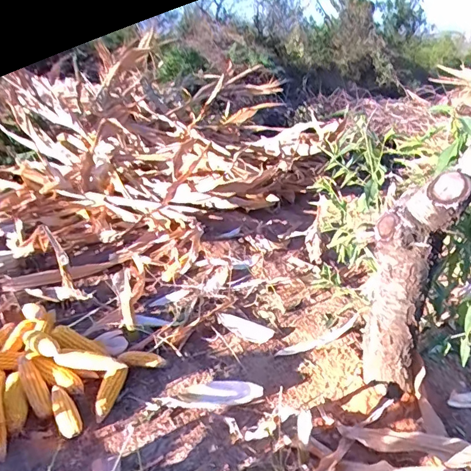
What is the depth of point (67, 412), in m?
1.00
